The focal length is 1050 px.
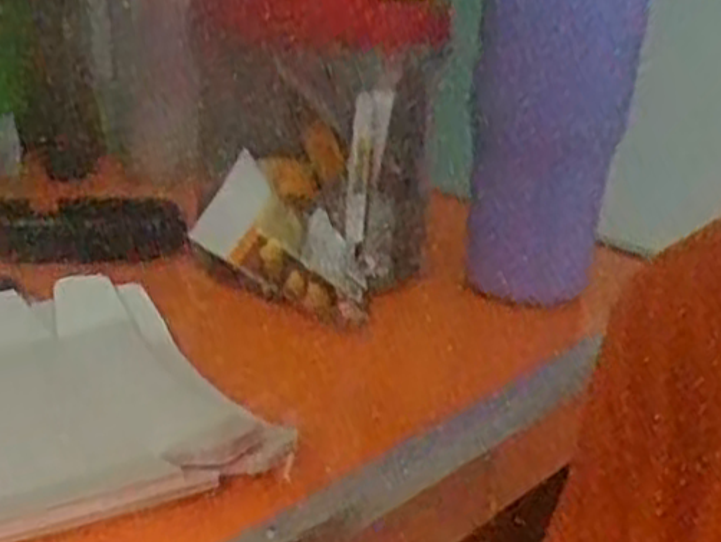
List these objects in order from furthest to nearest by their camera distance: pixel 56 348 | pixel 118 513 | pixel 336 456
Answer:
1. pixel 336 456
2. pixel 56 348
3. pixel 118 513

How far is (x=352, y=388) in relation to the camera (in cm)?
59.0

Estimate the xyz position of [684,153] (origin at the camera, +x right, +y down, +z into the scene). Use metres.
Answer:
(0.189, -0.069, 0.620)

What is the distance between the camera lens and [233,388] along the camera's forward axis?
1.738 ft

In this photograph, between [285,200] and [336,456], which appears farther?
[336,456]

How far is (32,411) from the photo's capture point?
1.601 ft

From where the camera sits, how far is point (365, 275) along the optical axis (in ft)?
1.853

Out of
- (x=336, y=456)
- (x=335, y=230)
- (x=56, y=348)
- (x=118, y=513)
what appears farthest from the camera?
(x=336, y=456)

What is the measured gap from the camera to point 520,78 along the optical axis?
598 mm

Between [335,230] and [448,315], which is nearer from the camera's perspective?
[335,230]

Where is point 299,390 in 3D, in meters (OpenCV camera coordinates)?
(-0.032, 0.063, 0.558)

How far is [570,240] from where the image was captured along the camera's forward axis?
662 millimetres

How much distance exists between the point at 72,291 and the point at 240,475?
5.91 inches

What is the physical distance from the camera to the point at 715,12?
59.4 cm

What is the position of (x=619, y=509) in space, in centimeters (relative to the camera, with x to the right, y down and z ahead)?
(7.2, 6.6, 29.2)

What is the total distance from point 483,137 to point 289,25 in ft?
0.465

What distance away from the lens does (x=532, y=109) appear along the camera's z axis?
2.012ft

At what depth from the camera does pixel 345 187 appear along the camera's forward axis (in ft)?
1.777

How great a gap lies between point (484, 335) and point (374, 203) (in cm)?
13.1

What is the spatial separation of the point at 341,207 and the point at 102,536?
23.5 centimetres

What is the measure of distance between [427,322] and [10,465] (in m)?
0.242

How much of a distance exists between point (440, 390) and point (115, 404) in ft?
0.679

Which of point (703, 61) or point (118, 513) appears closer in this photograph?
point (118, 513)
